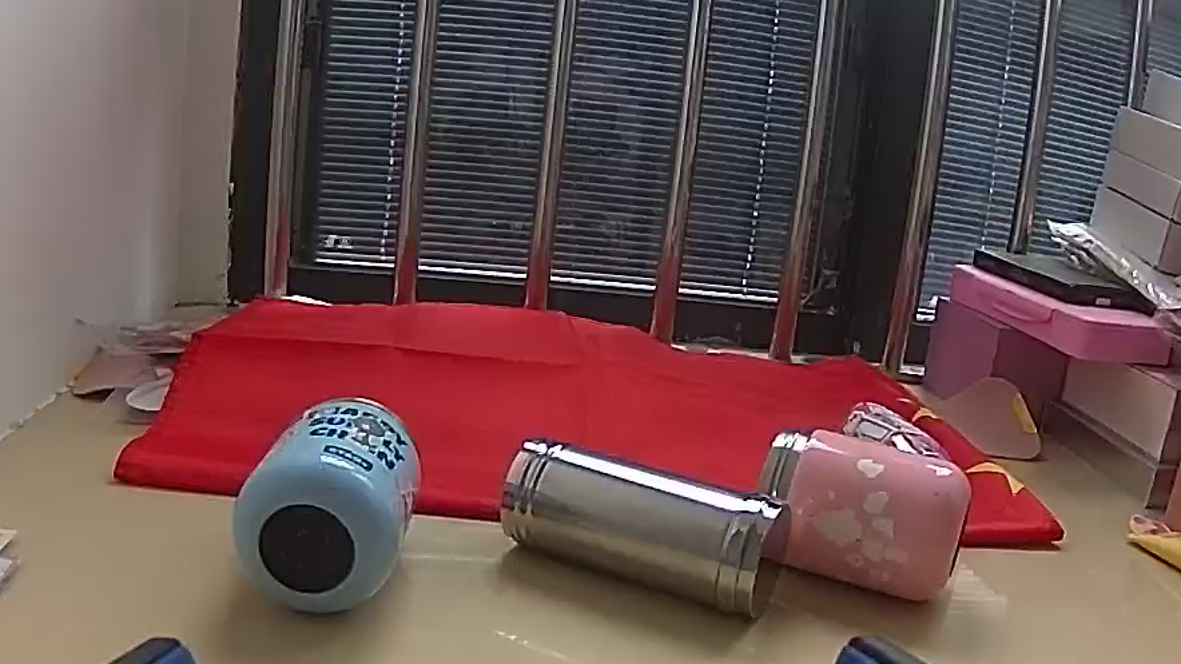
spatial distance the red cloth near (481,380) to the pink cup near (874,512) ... 332 mm
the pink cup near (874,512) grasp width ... 81 mm
